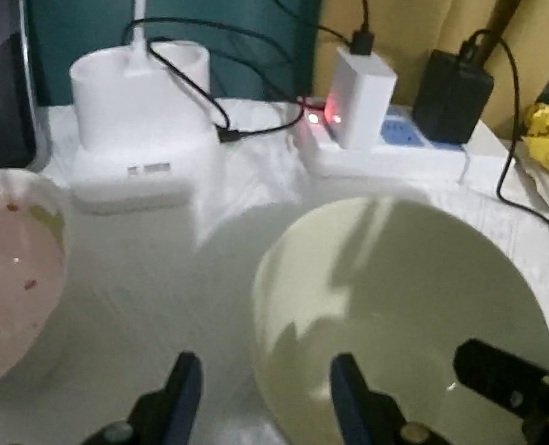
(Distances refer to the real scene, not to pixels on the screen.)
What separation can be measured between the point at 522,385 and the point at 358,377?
5.9cm

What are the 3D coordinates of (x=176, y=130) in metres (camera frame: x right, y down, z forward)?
(-0.063, -0.062, 0.232)

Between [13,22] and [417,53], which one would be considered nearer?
[13,22]

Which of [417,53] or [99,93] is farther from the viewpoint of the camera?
[417,53]

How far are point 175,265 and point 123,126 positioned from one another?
0.10 m

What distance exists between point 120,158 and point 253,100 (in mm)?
127

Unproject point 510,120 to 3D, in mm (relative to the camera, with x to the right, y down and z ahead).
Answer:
(239, -112, 311)

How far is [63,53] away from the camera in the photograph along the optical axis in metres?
0.23

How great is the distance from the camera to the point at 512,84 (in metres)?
0.28

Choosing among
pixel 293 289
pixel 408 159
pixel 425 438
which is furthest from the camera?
pixel 408 159

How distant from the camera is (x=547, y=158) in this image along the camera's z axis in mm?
263

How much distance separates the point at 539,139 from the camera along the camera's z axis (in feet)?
0.84

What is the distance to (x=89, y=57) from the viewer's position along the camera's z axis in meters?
0.21

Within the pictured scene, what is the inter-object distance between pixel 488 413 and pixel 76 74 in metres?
0.28

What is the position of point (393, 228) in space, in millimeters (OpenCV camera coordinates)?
(50, 2, 150)

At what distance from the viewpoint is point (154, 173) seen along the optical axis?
225 millimetres

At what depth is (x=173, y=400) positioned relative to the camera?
0.277 feet

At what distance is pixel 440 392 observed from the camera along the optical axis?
0.490 ft

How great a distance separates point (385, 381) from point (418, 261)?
0.06 meters

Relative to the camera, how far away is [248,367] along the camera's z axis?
15.7 cm

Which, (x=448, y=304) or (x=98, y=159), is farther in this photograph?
(x=98, y=159)

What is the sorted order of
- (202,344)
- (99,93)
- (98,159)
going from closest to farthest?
(202,344) → (99,93) → (98,159)

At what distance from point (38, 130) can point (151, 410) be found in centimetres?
21.2
